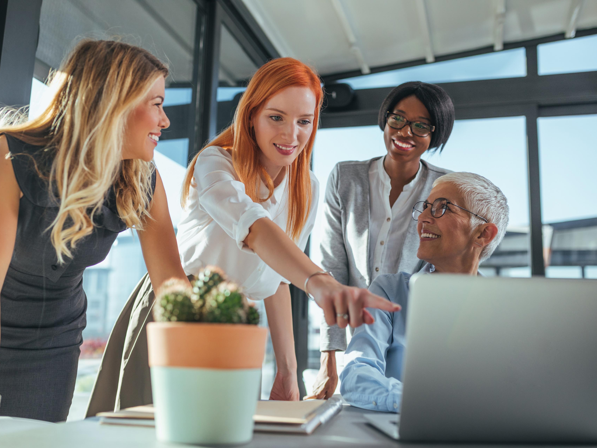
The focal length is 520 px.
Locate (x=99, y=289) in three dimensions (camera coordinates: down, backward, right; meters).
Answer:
(0.27, -2.09, -0.80)

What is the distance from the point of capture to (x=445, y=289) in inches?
22.6

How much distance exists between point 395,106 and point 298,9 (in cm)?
158

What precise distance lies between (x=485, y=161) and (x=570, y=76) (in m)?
0.80

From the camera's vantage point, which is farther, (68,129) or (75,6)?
(75,6)

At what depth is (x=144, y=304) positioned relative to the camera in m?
1.29

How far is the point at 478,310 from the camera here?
1.92ft

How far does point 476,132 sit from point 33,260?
3.27m

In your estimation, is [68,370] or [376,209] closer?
[68,370]

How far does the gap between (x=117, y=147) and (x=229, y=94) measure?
2340mm

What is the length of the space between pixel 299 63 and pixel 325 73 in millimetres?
2739

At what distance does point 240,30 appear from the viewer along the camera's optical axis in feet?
10.7

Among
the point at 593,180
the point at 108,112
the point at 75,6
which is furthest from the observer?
the point at 593,180

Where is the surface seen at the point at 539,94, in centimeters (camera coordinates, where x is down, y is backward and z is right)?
(-89, -362, 165)

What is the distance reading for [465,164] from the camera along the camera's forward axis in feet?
12.1

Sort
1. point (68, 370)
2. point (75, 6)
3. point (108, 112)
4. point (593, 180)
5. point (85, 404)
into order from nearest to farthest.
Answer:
1. point (108, 112)
2. point (68, 370)
3. point (75, 6)
4. point (85, 404)
5. point (593, 180)

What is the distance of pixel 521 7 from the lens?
3.42 metres

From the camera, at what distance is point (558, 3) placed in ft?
11.2

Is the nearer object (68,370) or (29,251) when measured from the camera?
(29,251)

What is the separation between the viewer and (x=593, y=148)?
3.56 meters

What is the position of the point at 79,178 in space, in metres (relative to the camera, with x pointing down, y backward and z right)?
(-0.09, -1.01, -0.43)

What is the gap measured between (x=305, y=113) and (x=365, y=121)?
101 inches

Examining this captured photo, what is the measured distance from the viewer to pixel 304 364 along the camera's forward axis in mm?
3805
